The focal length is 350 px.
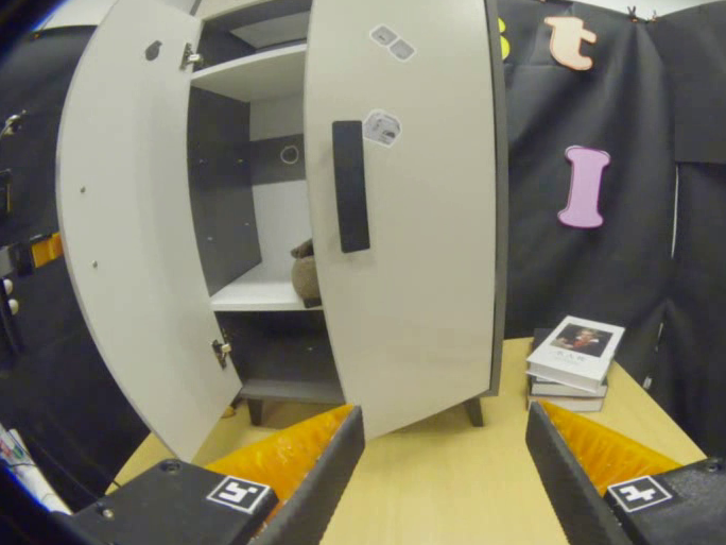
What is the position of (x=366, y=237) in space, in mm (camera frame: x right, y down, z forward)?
(3, -44, 381)

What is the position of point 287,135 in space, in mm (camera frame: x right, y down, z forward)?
(-194, -359, 730)

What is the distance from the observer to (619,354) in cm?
98.8

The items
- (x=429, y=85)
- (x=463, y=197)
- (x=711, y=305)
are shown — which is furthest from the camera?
(x=711, y=305)

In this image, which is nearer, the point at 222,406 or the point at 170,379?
the point at 170,379

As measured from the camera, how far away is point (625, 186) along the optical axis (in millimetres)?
840

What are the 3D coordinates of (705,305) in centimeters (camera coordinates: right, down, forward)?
(107.2, 12.2, 66.1)

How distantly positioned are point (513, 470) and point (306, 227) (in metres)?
0.72

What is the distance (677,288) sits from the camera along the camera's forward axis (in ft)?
2.64

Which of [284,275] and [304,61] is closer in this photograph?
[304,61]

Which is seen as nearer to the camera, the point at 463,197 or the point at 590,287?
the point at 463,197

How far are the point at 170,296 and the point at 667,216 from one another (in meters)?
1.39

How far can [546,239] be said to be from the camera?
37.35 inches

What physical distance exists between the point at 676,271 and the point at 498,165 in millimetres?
980

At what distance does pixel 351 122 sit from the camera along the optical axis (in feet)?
1.11

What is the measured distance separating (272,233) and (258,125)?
0.30 metres

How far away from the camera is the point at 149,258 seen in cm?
42.0

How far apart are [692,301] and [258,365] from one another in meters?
1.31

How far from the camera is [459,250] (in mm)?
453

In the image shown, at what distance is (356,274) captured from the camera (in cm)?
40.9

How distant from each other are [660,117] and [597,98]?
0.25 metres

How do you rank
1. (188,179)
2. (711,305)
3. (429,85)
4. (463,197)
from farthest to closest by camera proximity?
(711,305) → (188,179) → (463,197) → (429,85)

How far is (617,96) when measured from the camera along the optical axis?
765 millimetres
